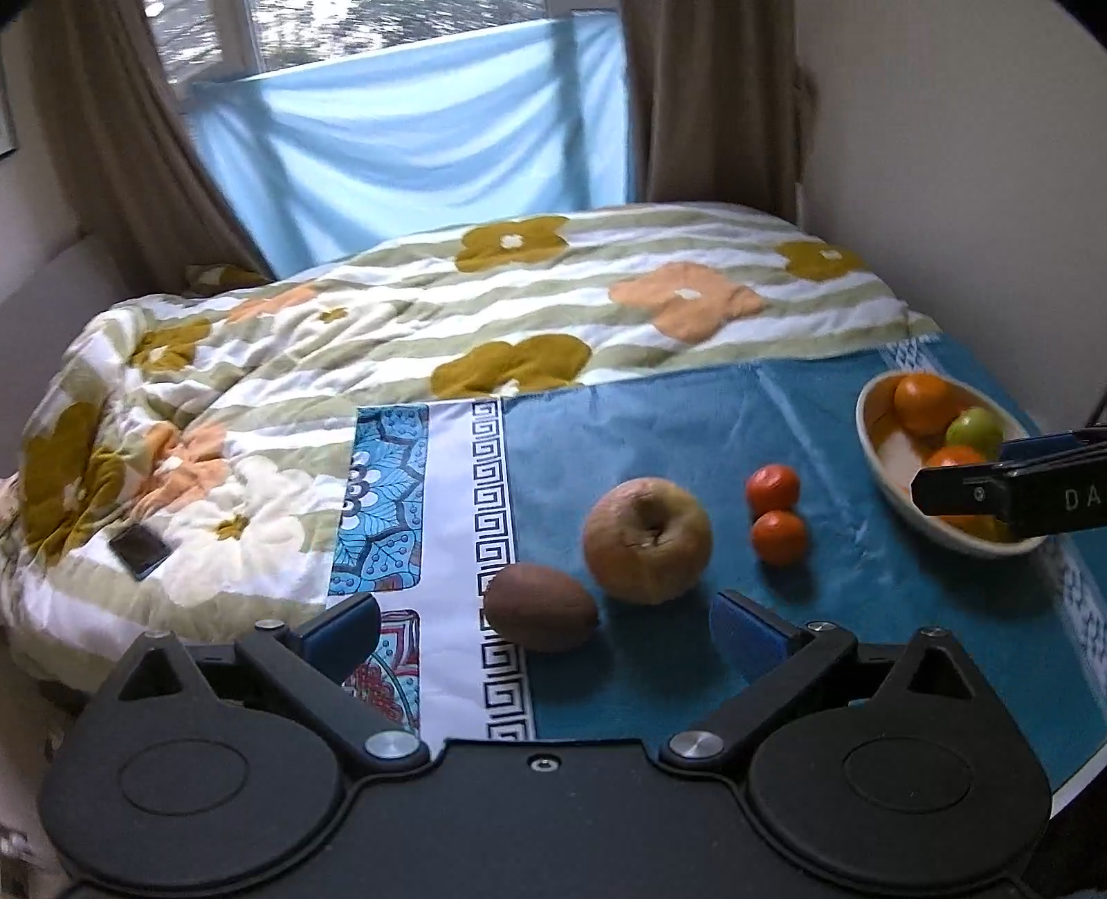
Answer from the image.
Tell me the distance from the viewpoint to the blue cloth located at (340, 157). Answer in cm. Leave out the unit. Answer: 124.9
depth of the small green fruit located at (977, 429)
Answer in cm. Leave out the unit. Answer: 29.6
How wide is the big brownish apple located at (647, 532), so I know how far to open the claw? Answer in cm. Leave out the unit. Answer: 7.1
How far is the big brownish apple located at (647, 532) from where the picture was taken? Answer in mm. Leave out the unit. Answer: 269
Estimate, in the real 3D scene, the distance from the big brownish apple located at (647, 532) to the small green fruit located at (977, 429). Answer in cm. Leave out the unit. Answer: 29.3
